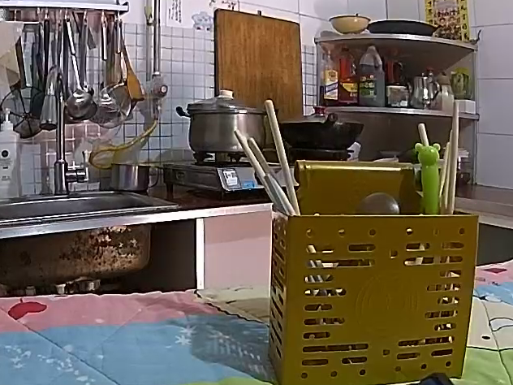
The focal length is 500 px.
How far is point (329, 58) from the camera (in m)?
2.142
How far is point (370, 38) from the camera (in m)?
1.966
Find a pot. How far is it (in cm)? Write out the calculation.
Pixel: (220, 117)
Edge pixels: (188, 133), (265, 114)
Size in the image = √((265 − 188)² + (133 − 114)²) = 79 px
Physical size ≈ 24.6 cm
Distance from the camera = focal length × physical size ÷ size in the image = 500 × 24.6 ÷ 79 = 155.7 cm
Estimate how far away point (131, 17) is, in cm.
166.5
